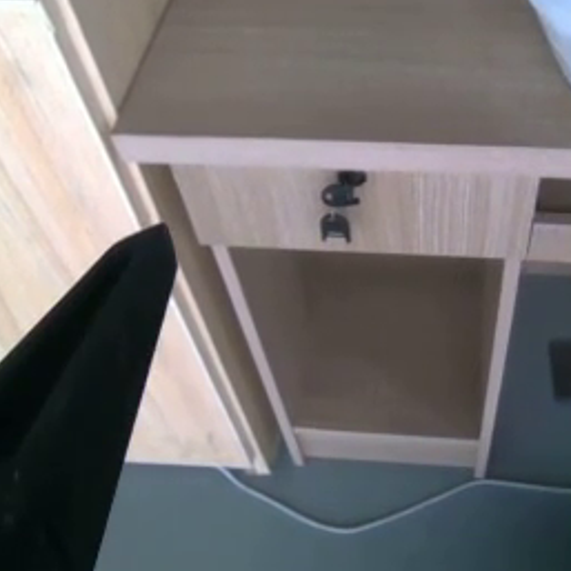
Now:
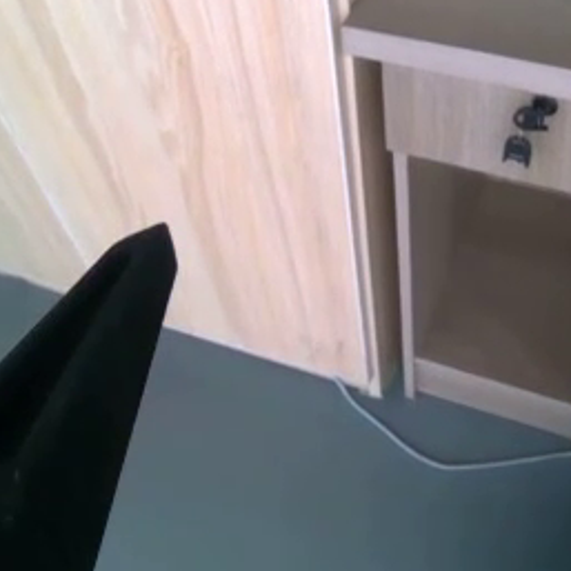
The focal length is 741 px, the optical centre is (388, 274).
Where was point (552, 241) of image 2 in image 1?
[409, 271]
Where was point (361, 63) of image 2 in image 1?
[147, 168]
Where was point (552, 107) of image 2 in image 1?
[360, 179]
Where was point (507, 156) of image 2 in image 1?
[326, 234]
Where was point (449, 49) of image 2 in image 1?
[235, 141]
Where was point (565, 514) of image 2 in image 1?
[479, 548]
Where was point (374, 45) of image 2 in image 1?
[155, 149]
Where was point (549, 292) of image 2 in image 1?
[417, 325]
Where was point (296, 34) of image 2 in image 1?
[63, 149]
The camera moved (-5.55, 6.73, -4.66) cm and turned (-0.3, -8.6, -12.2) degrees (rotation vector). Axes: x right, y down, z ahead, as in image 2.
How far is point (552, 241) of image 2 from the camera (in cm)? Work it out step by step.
In image 1: (409, 271)
Lens distortion: small
Corrected for the turn = (409, 271) rotated by (0.3, 8.6, 12.2) degrees = (521, 284)
Parallax in y = 284 − 241 = 43 px
Pixels from centre = 284 − 274 = 10 px
Depth = (focal length × move down − pixels from centre × move ahead) ÷ parallax = (741 × 6.73 − 10 × (-4.66)) ÷ 43 = (4986.93 − (-46.6)) ÷ 43 = 5033.53 ÷ 43 = 117.1 cm
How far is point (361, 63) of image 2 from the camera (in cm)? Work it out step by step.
In image 1: (147, 168)
Lens distortion: small
Corrected for the turn = (147, 168) rotated by (0.3, 8.6, 12.2) degrees = (291, 132)
Parallax in x = 291 − 361 = -70 px
Pixels from centre = 291 − 388 = -97 px
Depth = (focal length × move right − pixels from centre × move ahead) ÷ parallax = (741 × (-5.55) − (-97) × (-4.66)) ÷ (-70) = (-4112.55 − 452.02) ÷ (-70) = -4564.57 ÷ (-70) = 65.2 cm
